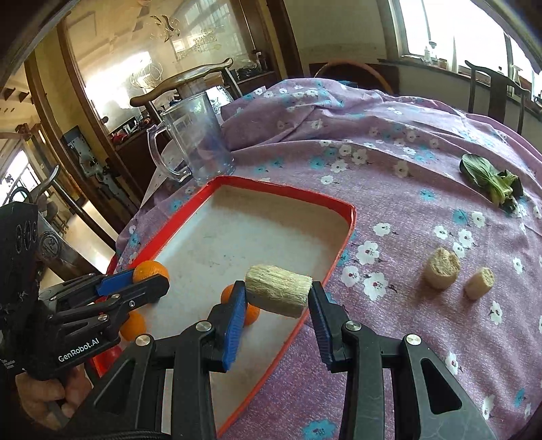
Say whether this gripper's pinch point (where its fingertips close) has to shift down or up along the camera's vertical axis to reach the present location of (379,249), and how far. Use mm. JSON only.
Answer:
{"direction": "up", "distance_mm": 20}

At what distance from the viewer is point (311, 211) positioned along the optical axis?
22.4cm

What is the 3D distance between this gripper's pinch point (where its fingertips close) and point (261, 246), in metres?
0.096

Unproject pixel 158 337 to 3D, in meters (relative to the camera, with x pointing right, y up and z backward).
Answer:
(-0.125, -0.111, -0.175)

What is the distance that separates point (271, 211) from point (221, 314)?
0.173 m

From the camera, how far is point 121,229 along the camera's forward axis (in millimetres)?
1067

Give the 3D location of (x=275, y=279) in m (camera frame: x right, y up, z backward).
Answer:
(0.000, -0.026, -0.114)

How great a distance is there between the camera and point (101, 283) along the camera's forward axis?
0.437ft

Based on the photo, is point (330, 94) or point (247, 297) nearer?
point (247, 297)

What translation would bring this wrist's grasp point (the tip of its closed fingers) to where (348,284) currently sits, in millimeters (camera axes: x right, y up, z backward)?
(63, -9, -43)

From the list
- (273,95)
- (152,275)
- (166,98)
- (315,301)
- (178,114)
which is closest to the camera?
(315,301)

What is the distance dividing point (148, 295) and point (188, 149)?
24.3 centimetres

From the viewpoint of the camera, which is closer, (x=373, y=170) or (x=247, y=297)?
(x=247, y=297)

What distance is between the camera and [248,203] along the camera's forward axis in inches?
10.57

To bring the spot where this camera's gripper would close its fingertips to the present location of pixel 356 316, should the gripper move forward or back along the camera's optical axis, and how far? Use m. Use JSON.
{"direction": "forward", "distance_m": 0.022}

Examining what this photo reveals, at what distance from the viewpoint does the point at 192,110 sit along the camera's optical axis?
0.807 ft

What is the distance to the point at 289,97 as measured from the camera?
33.8cm

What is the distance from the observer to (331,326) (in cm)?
7.9

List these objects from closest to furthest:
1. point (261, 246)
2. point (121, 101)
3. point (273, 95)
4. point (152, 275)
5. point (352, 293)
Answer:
1. point (152, 275)
2. point (352, 293)
3. point (261, 246)
4. point (273, 95)
5. point (121, 101)

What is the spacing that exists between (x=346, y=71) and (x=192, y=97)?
1.575 meters

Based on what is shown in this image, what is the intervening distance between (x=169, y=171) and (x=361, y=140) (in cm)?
33.6

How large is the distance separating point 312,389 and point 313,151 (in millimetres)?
309

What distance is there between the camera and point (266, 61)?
3.744 feet

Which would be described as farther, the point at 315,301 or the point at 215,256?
the point at 215,256

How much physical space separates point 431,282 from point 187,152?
0.363 meters

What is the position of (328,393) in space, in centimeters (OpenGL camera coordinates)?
(3.9, -12.0, -11.7)

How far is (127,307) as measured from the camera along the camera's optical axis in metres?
0.115
